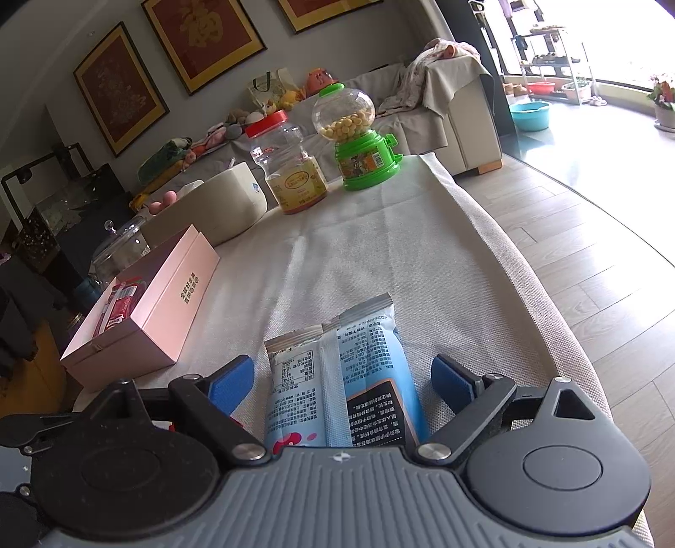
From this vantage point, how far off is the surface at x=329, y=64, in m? The depth of the surface at x=329, y=64 is 1.792 m.
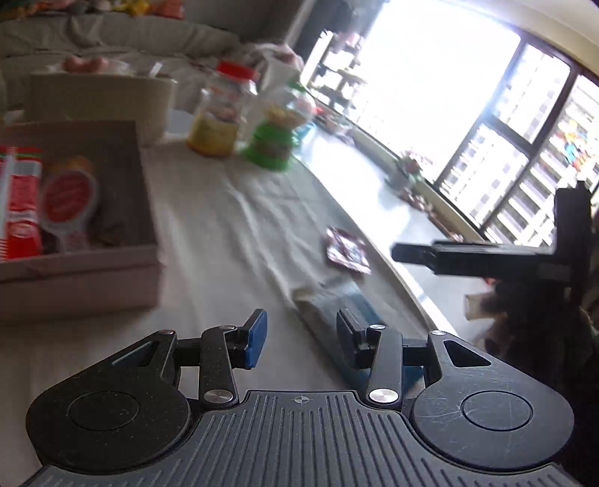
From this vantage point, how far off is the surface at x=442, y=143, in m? The depth of the surface at x=442, y=143 is 2.406 m.
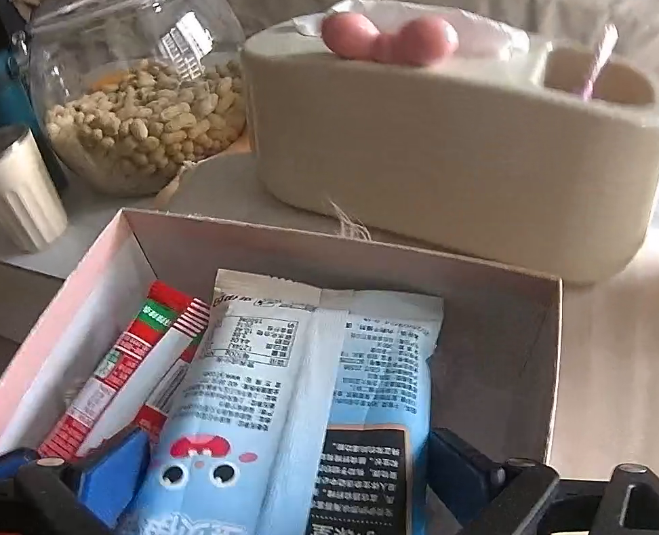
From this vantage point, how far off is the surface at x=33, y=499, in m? The depth of the surface at x=33, y=499 is 0.068 m.
